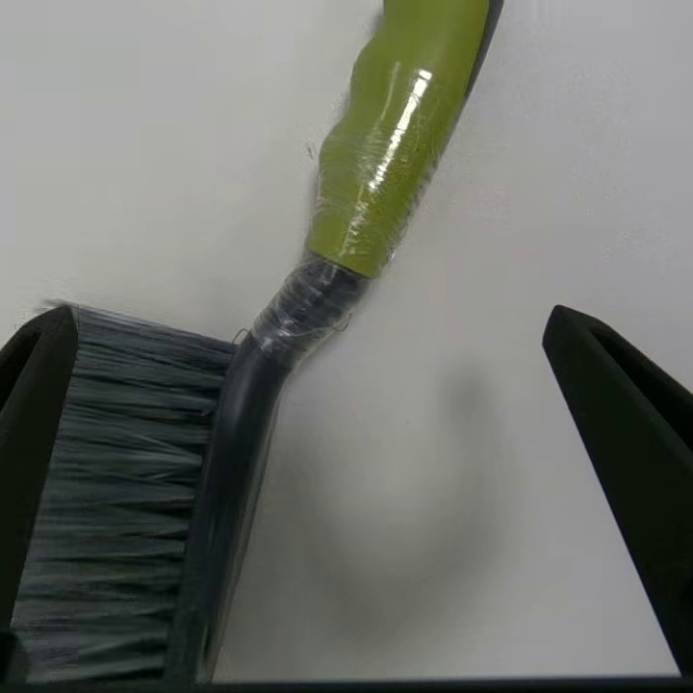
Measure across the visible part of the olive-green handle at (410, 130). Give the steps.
Physical size ≈ 2.6 cm
Edge pixels: (348, 106), (445, 145)
Size in pixels = √((445 - 348)² + (145 - 106)²) = 105 px
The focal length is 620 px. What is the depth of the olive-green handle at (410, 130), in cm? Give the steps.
Depth = focal length · physical size / size in pixels = 620 · 2.6 / 105 = 15.4 cm
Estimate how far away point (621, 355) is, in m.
0.10
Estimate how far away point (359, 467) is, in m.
0.20
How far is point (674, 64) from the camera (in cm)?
15.7
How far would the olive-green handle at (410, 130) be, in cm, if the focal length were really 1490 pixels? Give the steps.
Depth = focal length · physical size / size in pixels = 1490 · 2.6 / 105 = 36.9 cm
